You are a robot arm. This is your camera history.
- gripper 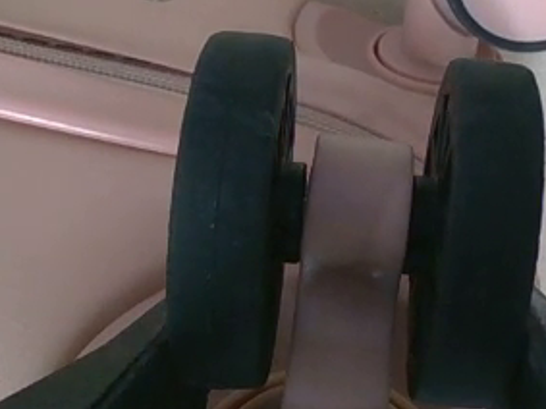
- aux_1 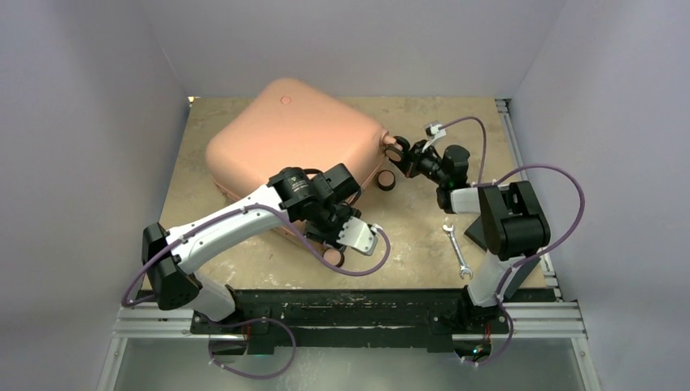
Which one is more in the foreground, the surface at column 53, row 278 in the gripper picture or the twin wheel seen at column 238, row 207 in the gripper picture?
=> twin wheel seen at column 238, row 207 in the gripper picture
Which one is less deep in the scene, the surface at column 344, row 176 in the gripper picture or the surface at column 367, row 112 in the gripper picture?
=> surface at column 344, row 176 in the gripper picture
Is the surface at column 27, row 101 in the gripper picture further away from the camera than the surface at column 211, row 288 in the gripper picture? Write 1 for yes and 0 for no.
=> 1
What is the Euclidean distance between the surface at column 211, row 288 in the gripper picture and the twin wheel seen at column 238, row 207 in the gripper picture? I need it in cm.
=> 1.2
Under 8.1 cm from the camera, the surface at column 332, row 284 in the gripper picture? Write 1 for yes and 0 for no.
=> 0
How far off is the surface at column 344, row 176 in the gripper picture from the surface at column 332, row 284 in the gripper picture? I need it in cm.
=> 1.6
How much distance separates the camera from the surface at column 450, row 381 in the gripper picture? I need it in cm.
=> 11.7
